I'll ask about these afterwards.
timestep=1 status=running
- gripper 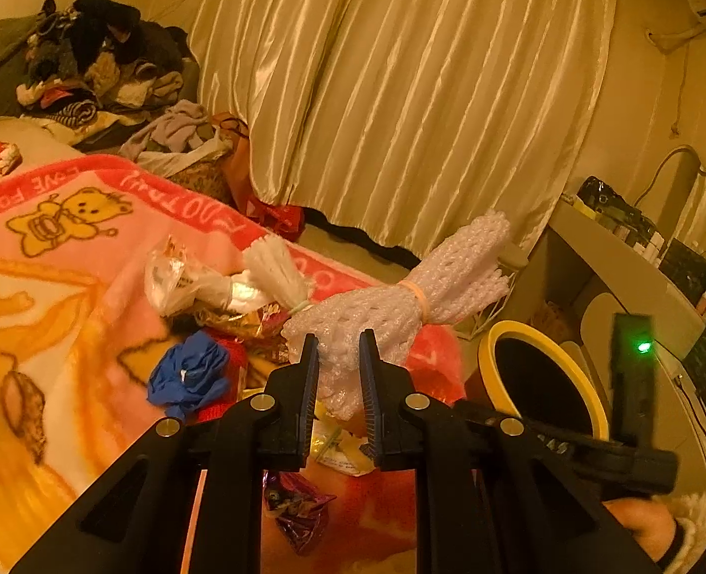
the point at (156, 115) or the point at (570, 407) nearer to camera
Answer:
point at (570, 407)
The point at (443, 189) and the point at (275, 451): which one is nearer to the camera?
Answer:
point at (275, 451)
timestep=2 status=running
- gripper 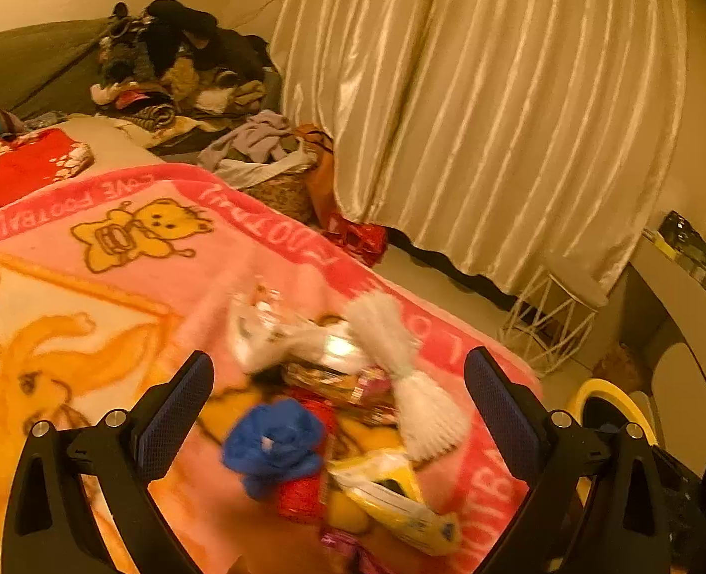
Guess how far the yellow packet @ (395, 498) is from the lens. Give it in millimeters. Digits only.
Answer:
181
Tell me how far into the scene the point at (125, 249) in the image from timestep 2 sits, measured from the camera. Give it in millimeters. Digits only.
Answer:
328
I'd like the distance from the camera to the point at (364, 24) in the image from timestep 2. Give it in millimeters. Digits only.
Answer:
1056
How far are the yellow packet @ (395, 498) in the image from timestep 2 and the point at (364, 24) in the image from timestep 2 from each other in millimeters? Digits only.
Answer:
1626
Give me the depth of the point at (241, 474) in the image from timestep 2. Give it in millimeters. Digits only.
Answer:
171
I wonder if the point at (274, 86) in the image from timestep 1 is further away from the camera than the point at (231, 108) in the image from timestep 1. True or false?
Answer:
false
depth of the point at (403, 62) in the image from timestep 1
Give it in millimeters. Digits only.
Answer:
1099
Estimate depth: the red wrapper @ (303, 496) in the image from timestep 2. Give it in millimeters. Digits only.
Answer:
162
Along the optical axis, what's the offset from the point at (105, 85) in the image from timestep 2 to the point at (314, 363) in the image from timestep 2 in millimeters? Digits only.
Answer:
-650
